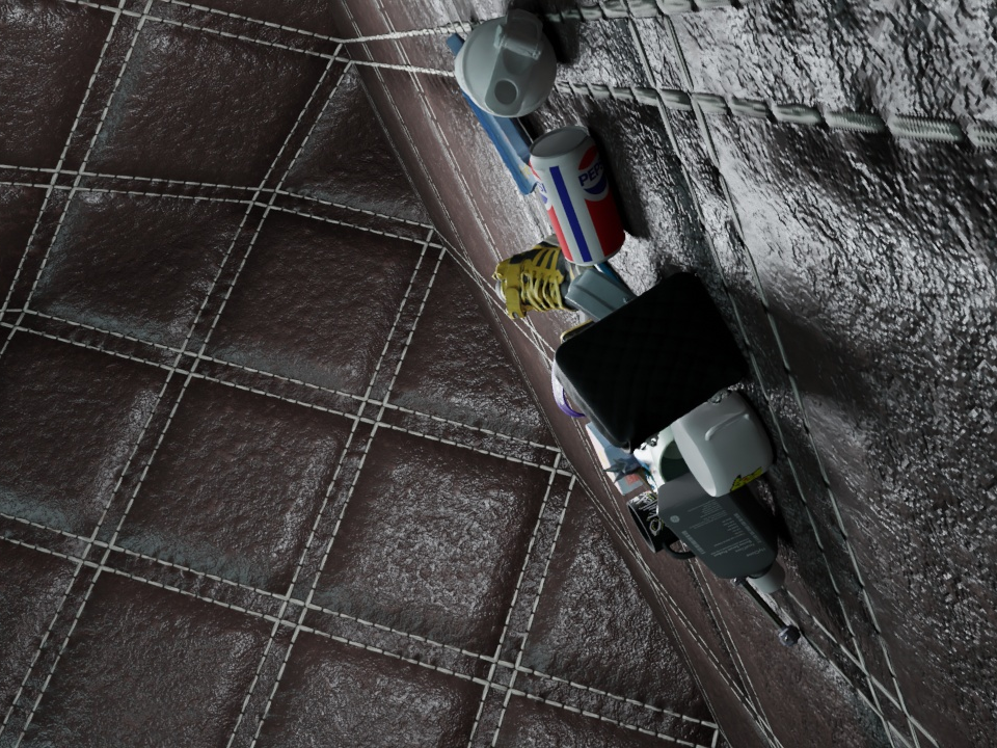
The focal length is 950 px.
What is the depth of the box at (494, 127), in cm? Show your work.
Opposite edges: (448, 36), (536, 185)
Real size across the view ≈ 22.9 cm
Size in pixels = √((536 - 448)² + (185 - 36)²) = 173 px
Distance = focal length · real size / size in pixels = 950 · 22.9 / 173 = 125.8 cm
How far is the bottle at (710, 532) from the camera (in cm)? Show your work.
Opposite edges: (678, 477), (768, 572)
Real size across the view ≈ 14.2 cm
Size in pixels = √((768 - 678)² + (572 - 477)²) = 131 px
Distance = focal length · real size / size in pixels = 950 · 14.2 / 131 = 103.0 cm
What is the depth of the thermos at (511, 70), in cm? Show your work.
Opposite edges: (510, 10), (510, 118)
Real size across the view ≈ 11.2 cm
Size in pixels = 118 - 10 = 108 px
Distance = focal length · real size / size in pixels = 950 · 11.2 / 108 = 98.5 cm
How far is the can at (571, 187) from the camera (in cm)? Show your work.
Opposite edges: (554, 129), (602, 262)
Real size across the view ≈ 14.7 cm
Size in pixels = √((602 - 554)² + (262 - 129)²) = 141 px
Distance = focal length · real size / size in pixels = 950 · 14.7 / 141 = 99.0 cm
